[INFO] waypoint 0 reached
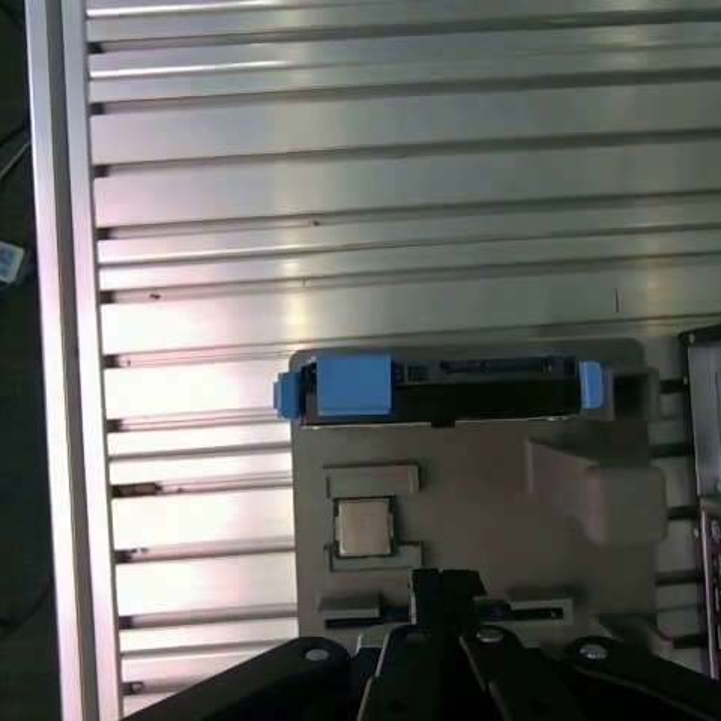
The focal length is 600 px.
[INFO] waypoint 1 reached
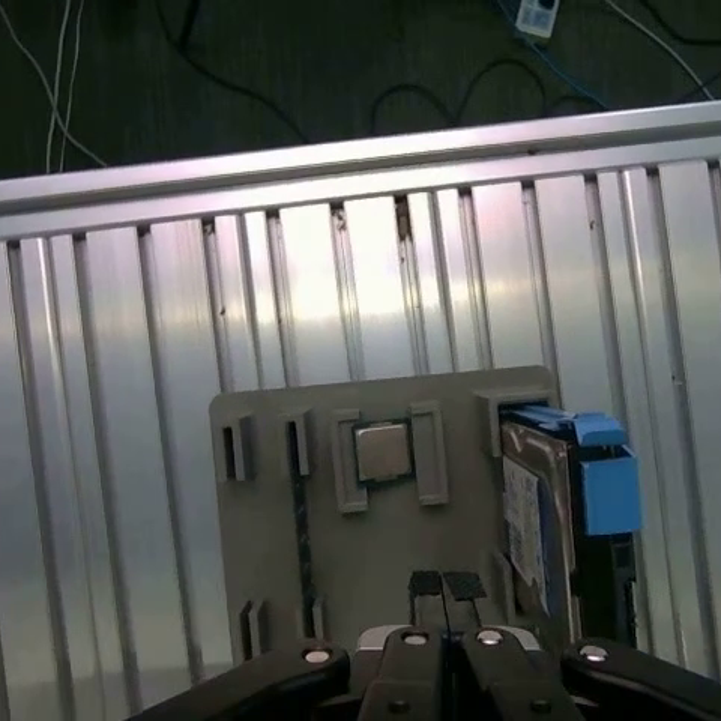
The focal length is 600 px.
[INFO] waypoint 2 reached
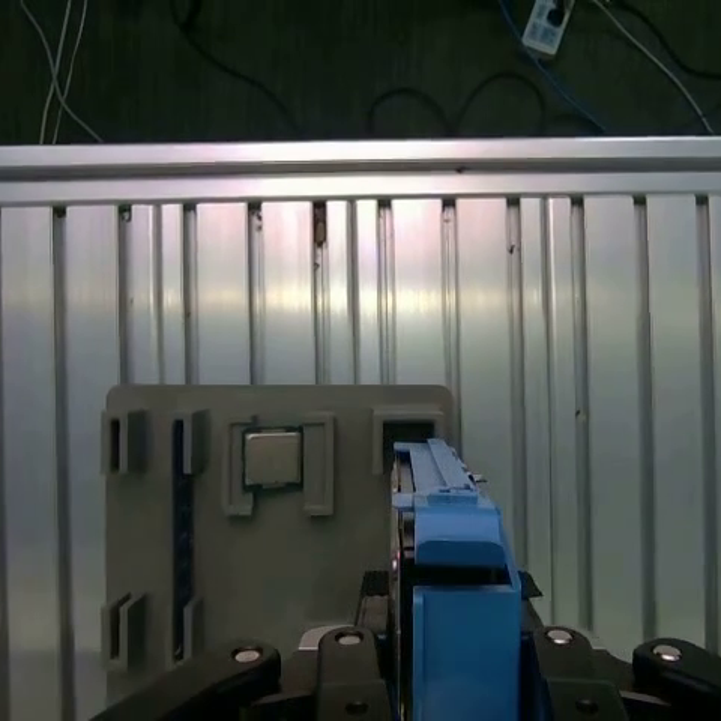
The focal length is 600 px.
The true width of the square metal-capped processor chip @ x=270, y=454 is 0.03 m.
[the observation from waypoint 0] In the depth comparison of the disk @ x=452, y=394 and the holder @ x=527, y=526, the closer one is the disk.
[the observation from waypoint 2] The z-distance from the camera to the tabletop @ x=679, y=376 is 0.37 m.
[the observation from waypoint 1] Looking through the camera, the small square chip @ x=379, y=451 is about 0.35 m away.
